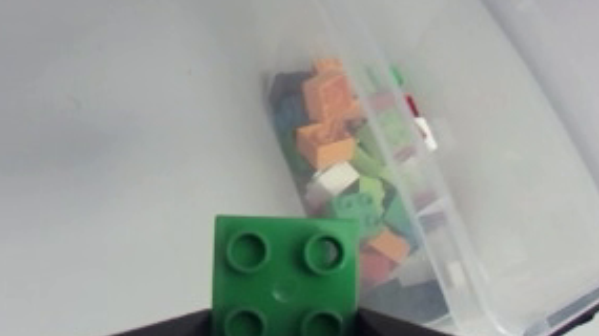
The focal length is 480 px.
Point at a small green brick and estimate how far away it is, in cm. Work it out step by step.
Position in the image: (282, 269)
Opposite edges: (212, 287), (355, 291)
Size in pixels = sqrt((355 - 212)^2 + (291 - 287)^2) = 143 px
Real size: about 3.0 cm
Depth = focal length * real size / size in pixels = 480 * 3.0 / 143 = 10.1 cm
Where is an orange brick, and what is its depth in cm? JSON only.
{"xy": [389, 246], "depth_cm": 25.6}
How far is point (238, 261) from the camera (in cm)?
9.8
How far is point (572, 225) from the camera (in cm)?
29.9
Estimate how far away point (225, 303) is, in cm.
9.7
